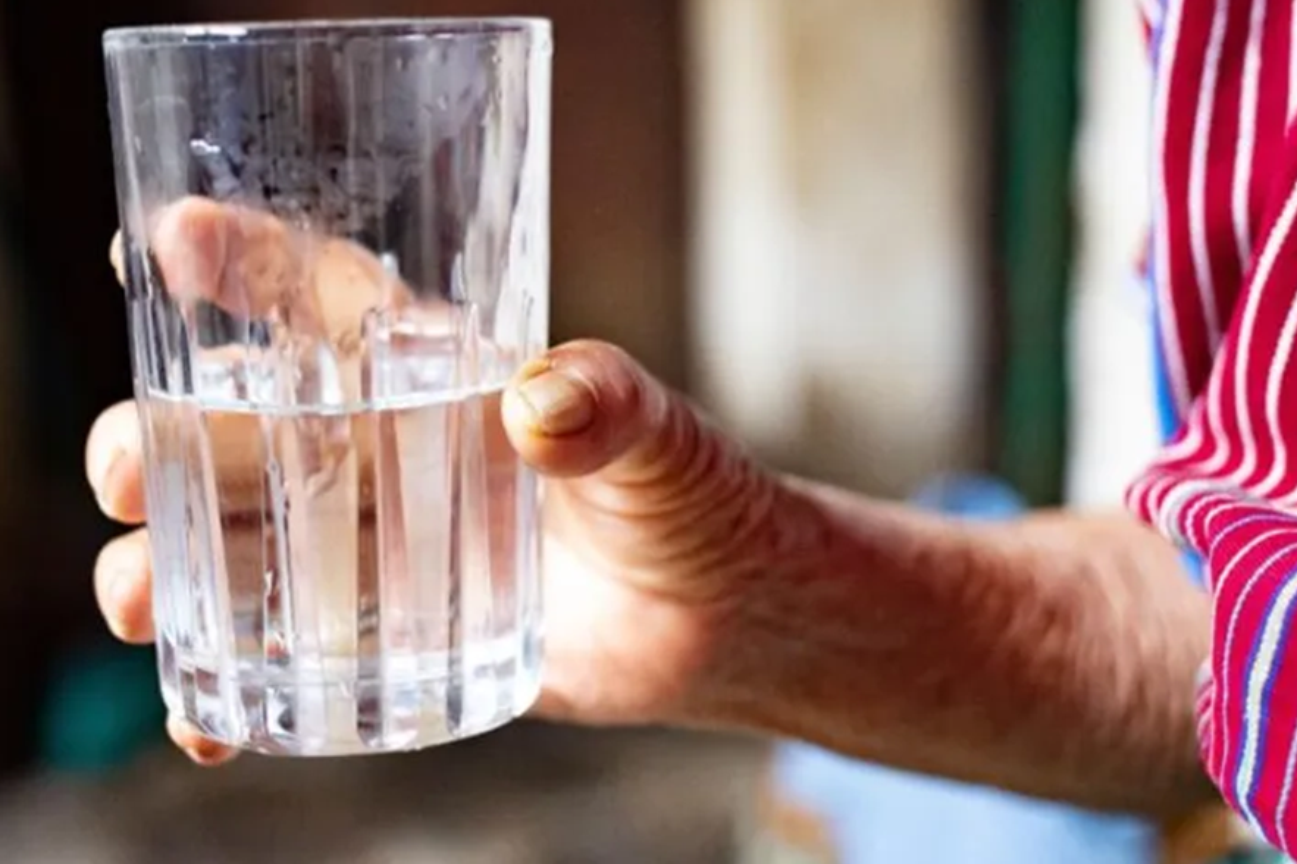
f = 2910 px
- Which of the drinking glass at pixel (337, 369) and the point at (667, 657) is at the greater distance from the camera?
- The point at (667, 657).
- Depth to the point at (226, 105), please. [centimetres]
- 47.6 cm.
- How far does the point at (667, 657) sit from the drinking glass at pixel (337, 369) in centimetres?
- 13.5 cm.
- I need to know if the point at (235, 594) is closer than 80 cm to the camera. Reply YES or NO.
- YES.
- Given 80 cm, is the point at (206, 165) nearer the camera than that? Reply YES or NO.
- YES.
